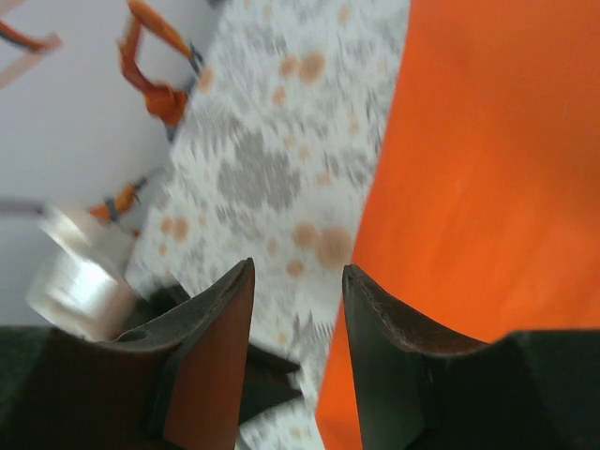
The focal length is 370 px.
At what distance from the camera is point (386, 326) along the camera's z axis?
0.08 metres

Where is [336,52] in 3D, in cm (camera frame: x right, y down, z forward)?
(3.9, -19.7, 42.1)

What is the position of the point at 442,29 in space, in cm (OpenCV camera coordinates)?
(12.2, -16.9, 31.8)

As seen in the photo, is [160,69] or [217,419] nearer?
[217,419]

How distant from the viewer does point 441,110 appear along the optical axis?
30.5cm

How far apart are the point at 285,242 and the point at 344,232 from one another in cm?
8.1

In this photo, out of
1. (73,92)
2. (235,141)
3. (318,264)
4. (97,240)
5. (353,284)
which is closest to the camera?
(353,284)

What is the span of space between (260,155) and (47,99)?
1.084ft

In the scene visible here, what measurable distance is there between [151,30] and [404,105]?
0.46 m

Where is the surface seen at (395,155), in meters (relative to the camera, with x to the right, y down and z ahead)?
(0.085, -0.063, 0.337)

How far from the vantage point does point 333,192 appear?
0.40 metres

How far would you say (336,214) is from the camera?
0.39 meters

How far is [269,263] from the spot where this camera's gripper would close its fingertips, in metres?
0.30

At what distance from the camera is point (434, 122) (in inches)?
12.12

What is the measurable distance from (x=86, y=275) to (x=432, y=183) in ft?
0.83

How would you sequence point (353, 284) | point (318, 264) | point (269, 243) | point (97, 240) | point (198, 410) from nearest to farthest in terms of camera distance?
point (198, 410)
point (353, 284)
point (97, 240)
point (318, 264)
point (269, 243)

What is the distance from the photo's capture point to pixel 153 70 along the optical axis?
608 millimetres

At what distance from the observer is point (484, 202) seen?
0.27 meters

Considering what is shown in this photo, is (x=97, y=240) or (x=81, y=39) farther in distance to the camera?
(x=81, y=39)

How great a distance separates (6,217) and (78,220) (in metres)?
0.47

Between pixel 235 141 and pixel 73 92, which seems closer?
pixel 235 141

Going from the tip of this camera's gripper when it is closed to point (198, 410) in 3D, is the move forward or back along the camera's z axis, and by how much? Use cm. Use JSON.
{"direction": "back", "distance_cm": 7.9}

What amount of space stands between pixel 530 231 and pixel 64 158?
24.80 inches

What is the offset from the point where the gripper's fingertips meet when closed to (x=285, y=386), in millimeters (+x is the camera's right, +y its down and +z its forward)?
(-10, 94, 104)

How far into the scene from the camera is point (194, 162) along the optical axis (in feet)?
1.86

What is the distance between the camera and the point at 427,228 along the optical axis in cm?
29.5

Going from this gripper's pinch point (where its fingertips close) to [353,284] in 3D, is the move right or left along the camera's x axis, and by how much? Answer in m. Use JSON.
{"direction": "right", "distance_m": 0.018}
